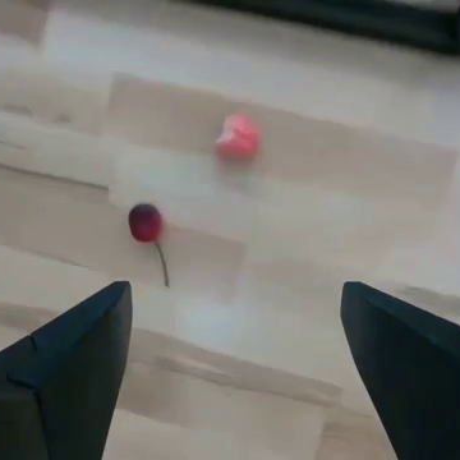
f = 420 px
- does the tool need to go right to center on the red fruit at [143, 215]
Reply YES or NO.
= NO
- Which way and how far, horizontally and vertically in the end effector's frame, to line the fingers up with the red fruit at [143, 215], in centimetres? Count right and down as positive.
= [-5.2, 2.8]
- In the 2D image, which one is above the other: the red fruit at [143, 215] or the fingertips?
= the red fruit at [143, 215]
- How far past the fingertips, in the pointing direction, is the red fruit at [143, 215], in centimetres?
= 15.0
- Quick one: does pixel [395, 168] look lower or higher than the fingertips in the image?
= higher
